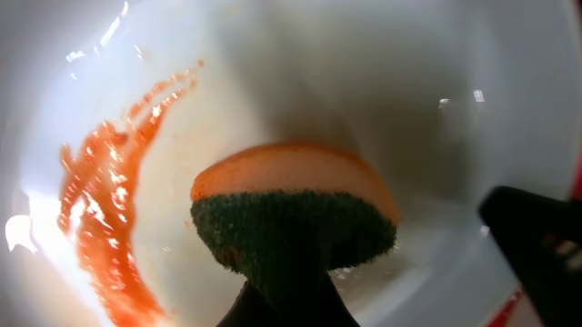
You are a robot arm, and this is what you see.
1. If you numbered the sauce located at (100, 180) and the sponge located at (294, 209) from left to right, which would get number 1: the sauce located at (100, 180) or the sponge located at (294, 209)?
the sauce
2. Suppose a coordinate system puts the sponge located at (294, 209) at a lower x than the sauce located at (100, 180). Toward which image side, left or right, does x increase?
left
